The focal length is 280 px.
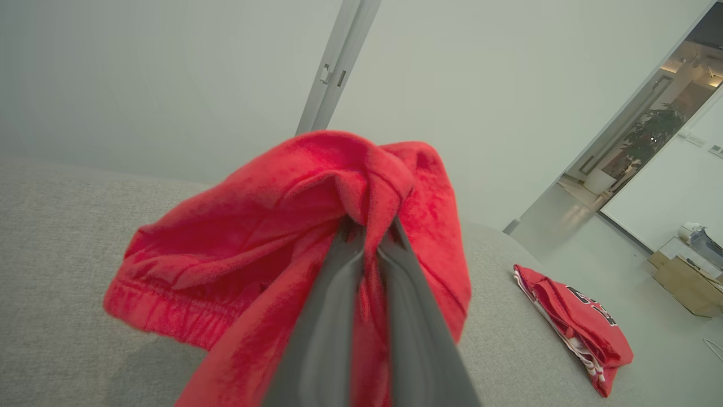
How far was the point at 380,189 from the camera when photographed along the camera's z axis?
8.7 cm

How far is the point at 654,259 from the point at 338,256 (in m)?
4.106

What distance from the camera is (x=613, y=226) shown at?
343.0cm

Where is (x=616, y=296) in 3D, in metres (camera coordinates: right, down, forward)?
(1.801, 0.718, 1.861)

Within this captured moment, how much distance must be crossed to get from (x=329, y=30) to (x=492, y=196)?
0.827 m

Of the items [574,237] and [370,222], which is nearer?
[370,222]

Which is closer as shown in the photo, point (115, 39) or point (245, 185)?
point (245, 185)

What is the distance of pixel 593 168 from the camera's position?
13.450ft

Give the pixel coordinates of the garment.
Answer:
[254, 226]

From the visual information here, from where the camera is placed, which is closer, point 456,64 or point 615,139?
point 456,64

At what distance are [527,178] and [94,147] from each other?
1253 mm

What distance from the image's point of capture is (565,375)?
0.336m

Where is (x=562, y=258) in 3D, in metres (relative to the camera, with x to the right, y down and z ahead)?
(1.485, 0.471, 1.992)

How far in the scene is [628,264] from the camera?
99.18 inches

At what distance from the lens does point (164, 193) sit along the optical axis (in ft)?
0.990

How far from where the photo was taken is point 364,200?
8.9 centimetres

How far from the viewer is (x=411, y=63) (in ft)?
2.050

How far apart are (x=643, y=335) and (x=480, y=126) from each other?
1897 mm
